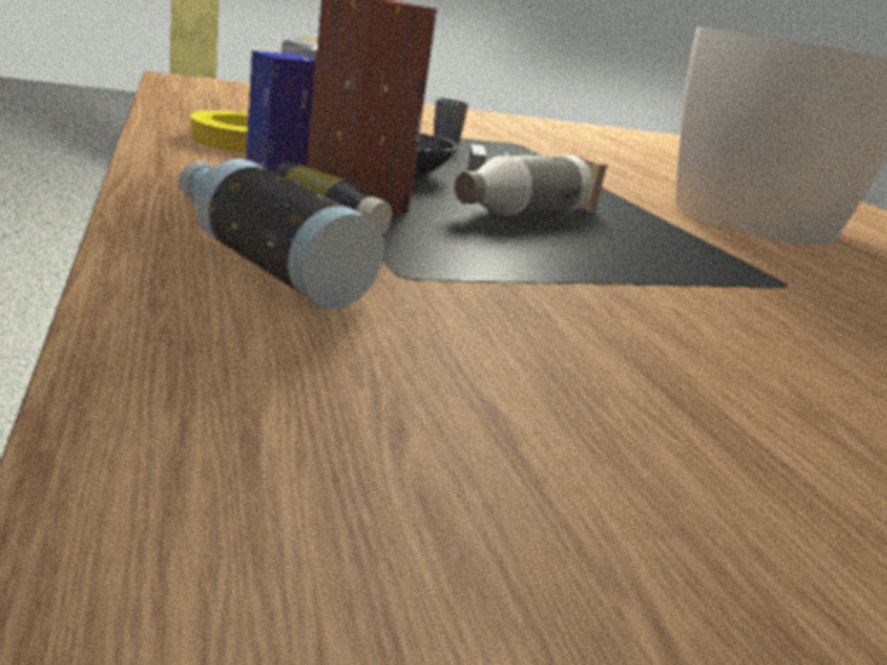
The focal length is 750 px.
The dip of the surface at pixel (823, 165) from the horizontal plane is 81 degrees.
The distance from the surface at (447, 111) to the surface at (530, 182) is 12.7 inches.
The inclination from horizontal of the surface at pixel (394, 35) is 90 degrees.
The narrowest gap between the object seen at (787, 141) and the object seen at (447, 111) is 10.8 inches.
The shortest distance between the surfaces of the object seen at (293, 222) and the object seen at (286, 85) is 4.1 inches.
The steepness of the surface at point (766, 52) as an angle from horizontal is 87 degrees.
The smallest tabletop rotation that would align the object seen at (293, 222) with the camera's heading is 48 degrees.
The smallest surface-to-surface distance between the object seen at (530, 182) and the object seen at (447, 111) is 9.3 inches.
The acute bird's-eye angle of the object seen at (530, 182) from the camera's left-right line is 40 degrees.
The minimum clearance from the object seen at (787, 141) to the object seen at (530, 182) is 6.3 inches.
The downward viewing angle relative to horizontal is 24 degrees.
